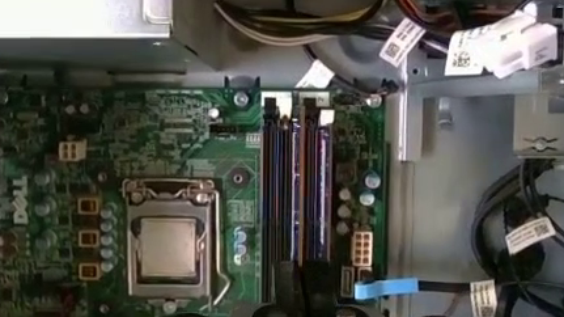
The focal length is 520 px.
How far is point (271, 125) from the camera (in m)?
0.28
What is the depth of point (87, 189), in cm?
28.6
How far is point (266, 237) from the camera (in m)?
0.28
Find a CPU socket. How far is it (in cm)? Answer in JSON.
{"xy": [172, 212], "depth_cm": 28.4}
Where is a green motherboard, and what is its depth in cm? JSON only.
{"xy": [110, 205], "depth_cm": 28.5}
